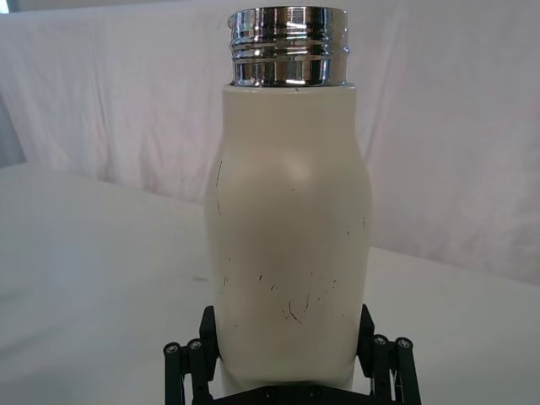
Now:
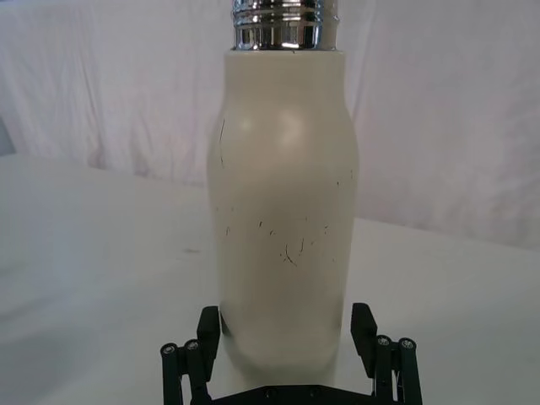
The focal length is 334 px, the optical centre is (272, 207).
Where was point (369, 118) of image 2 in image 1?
[385, 145]
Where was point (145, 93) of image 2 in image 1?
[157, 108]
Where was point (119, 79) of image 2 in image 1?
[131, 93]
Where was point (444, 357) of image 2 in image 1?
out of view
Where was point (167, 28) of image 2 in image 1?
[181, 45]
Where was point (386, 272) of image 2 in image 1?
[399, 310]
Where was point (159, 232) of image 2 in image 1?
[167, 256]
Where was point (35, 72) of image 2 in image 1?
[47, 82]
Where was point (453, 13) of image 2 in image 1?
[475, 44]
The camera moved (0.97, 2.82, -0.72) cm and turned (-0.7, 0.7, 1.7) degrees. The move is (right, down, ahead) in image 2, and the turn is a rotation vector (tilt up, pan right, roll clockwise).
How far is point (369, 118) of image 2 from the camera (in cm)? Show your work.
Same point in image 1: (385, 145)
Lens distortion: small
Without the rotation = (385, 145) rotated by (0.7, -0.7, -1.7) degrees = (379, 138)
Shift in y = 138 − 118 = 20 px
Pixels from centre = 138 − 207 = -69 px
Depth = (focal length × move down − pixels from centre × move ahead) / shift = (334 × 2.82 − (-69) × (-0.72)) / 20 = (941.88 − 49.68) / 20 = 892.2 / 20 = 44.6 cm
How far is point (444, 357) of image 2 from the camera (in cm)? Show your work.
Same point in image 1: out of view, so can't triangulate
Estimated depth ≈ 24.1 cm
